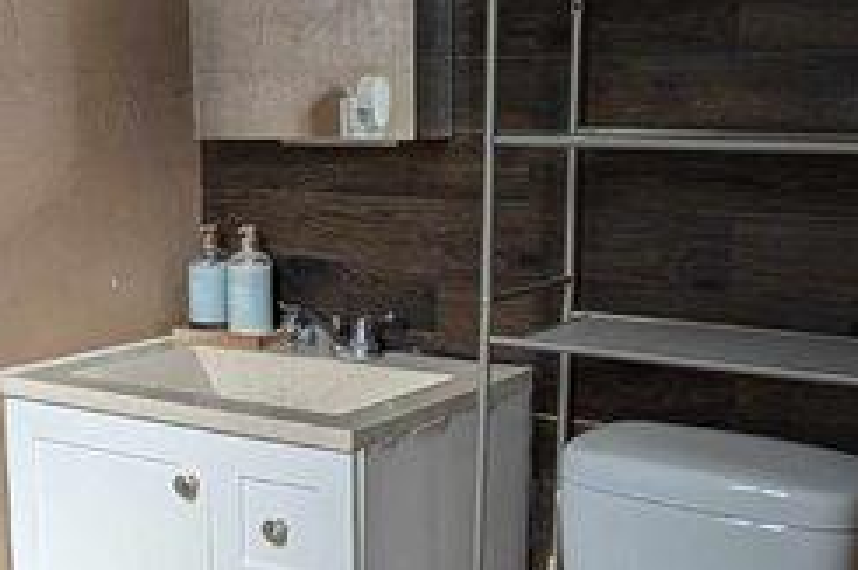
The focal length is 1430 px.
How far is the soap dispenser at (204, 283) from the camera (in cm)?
249.0
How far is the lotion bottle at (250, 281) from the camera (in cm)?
245.5
